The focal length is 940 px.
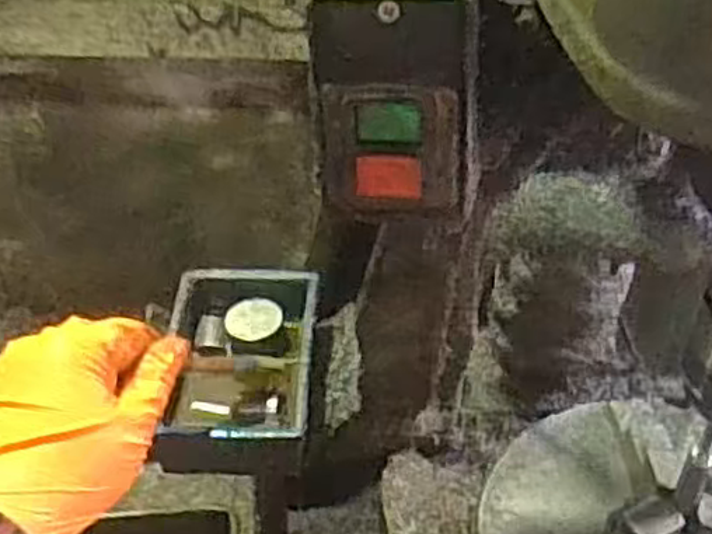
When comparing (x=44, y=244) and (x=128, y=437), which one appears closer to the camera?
(x=128, y=437)

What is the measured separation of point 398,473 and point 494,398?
10.4cm

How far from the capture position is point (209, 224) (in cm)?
147.0

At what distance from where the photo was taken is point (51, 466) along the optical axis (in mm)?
414

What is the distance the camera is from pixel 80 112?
51.33 inches

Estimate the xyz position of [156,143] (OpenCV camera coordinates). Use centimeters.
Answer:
(-28.8, -17.8, 136.6)

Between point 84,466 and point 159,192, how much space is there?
1.05 meters

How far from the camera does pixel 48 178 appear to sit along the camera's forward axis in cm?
139.3

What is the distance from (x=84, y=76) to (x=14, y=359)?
2.867ft

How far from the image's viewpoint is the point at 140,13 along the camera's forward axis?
117.9 centimetres

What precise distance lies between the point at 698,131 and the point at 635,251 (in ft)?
0.94

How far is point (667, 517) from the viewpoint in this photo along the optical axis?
45.0 cm

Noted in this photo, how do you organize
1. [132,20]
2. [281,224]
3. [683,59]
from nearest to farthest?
[683,59], [132,20], [281,224]

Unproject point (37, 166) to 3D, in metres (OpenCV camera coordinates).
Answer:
(-0.461, -0.146, 1.372)

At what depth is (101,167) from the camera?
4.544 ft

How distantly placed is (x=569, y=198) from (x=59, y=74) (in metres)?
0.90

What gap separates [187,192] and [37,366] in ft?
3.28

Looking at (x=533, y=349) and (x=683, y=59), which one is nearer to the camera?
(x=683, y=59)

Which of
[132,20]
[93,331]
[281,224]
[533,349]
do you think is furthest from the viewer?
[281,224]

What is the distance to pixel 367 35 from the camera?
1.043ft

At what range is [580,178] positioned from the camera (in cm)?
53.9

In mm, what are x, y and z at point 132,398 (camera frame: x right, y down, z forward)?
(-110, 65, 467)

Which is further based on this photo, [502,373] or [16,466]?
[502,373]
